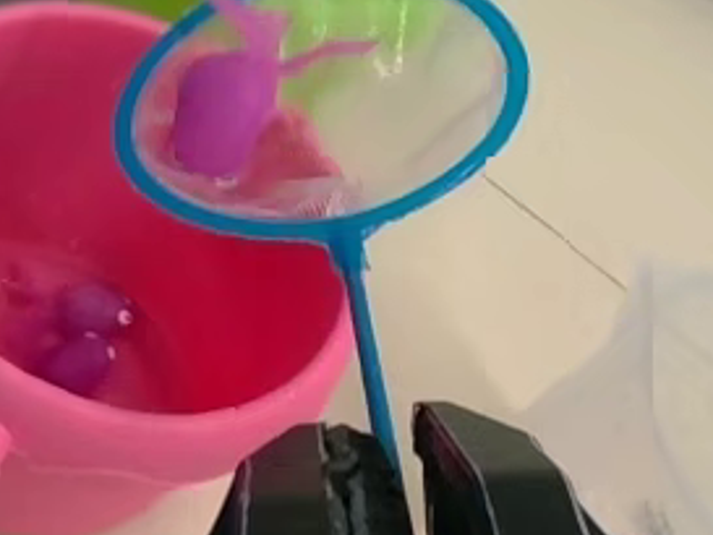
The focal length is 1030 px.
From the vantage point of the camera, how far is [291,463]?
0.260 ft

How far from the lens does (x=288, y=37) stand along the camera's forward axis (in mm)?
206

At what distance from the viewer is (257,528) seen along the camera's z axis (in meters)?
0.070

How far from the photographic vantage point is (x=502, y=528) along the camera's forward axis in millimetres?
67

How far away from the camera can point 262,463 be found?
81 mm

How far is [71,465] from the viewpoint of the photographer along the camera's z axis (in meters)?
0.193

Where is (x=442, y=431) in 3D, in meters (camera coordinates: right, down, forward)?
(0.007, 0.013, 0.081)

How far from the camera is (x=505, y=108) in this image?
0.177 m

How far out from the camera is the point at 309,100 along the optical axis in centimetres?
19.9

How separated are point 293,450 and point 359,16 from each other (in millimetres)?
130

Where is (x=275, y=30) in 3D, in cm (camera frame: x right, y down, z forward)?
(-1.6, -4.7, 20.8)

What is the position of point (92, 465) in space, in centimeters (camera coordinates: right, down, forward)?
(-5.1, 3.8, 19.3)

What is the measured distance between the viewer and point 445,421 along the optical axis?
83 millimetres
